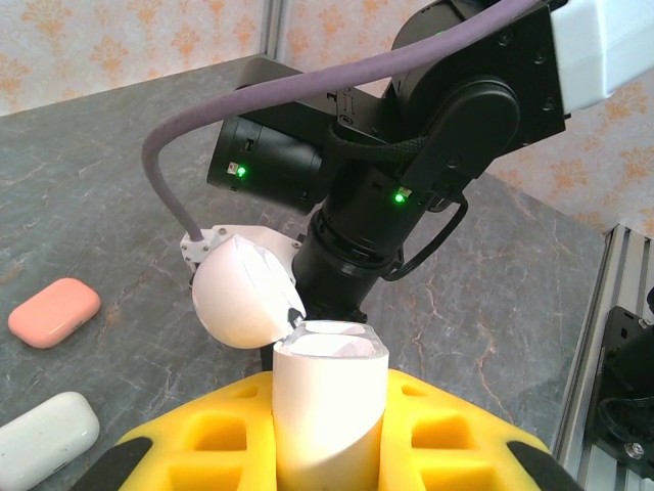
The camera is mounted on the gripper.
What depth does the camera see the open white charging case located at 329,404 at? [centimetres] 6.4 cm
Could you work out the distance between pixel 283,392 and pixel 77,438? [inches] 10.4 in
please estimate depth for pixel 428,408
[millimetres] 71 mm
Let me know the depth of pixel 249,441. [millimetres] 62 mm
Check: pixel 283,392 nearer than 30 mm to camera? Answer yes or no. no
